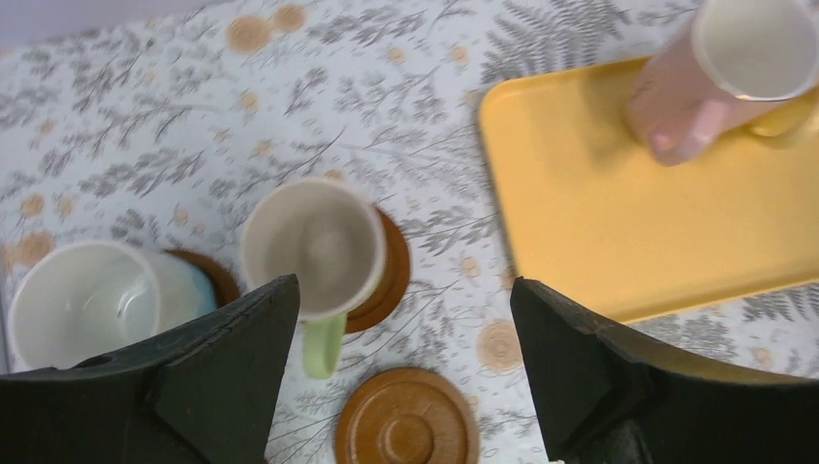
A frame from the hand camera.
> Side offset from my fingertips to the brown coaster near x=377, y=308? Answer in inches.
Estimate: 1.0 inches left.
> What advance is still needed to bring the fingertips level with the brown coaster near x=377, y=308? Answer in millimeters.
86 millimeters in the pointing direction.
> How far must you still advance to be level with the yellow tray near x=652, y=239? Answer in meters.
Looks like 0.141 meters.
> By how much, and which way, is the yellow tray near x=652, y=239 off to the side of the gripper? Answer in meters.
About 0.206 meters right.
